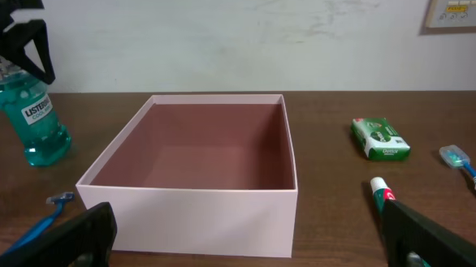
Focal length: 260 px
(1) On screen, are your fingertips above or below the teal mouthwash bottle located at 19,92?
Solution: below
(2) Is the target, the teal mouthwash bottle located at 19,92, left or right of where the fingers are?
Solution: left
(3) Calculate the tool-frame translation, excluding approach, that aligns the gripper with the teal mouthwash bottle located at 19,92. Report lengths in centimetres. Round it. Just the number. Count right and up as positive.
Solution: -30, -4
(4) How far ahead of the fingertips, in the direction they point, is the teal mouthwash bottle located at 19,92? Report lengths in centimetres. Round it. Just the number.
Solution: 27
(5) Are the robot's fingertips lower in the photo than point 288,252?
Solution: no
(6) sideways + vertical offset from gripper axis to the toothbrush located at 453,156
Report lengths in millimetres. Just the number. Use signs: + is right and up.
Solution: 299, -129
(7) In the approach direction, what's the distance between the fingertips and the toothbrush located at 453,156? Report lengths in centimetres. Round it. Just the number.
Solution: 25
